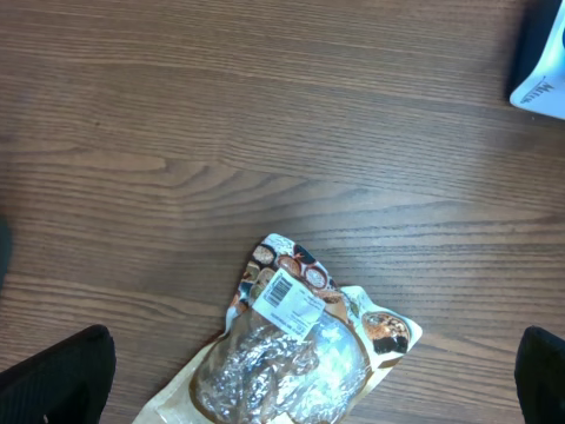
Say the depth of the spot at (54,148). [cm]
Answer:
37.0 centimetres
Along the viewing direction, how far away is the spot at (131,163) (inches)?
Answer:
14.3 inches
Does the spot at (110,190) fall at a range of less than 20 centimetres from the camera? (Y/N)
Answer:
N
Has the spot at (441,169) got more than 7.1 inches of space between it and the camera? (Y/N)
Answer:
Y
